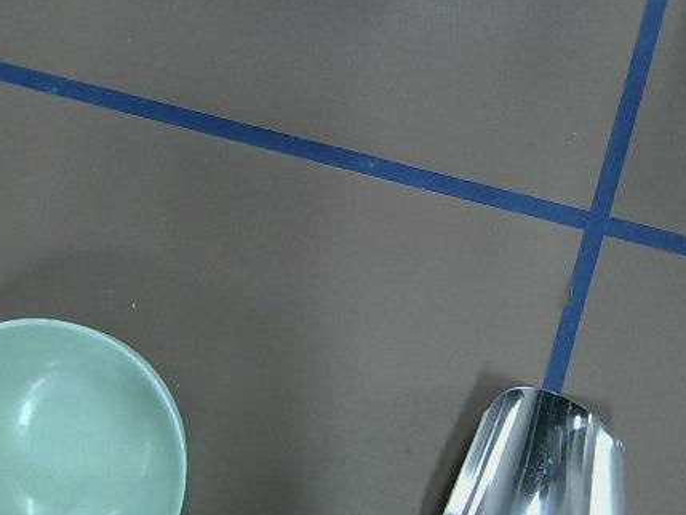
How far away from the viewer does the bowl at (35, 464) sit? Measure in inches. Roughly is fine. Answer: 15 inches, roughly.
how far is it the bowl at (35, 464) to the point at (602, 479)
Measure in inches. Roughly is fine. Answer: About 11 inches.
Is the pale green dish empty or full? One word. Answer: Empty
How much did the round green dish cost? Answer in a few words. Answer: Can't tell from the photo.
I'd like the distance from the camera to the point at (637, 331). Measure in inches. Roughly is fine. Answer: About 15 inches from the camera.
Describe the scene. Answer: A grey surface is marked with two blue lines that cross towards the right. A pale green round dish is partly in view at the lower left, and a shiny, rounded metal object pokes in from the bottom edge at the right.
